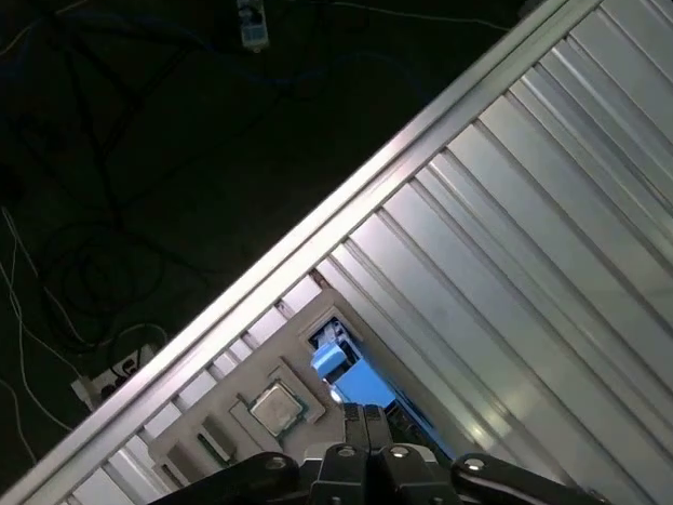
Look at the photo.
- Checking: how far is the spot at (x=424, y=234) from my camera right now? In centimetres, please. A rough figure will do.
- From the look of it, the spot at (x=424, y=234) is 38 centimeters from the camera.
- Out of the spot at (x=229, y=288) and the spot at (x=211, y=93), which one is the farther away?
- Seen from the camera, of the spot at (x=229, y=288) and the spot at (x=211, y=93) the further one is the spot at (x=211, y=93).
- More than 260 centimeters between the camera and the spot at (x=177, y=147)? True or false?
- False
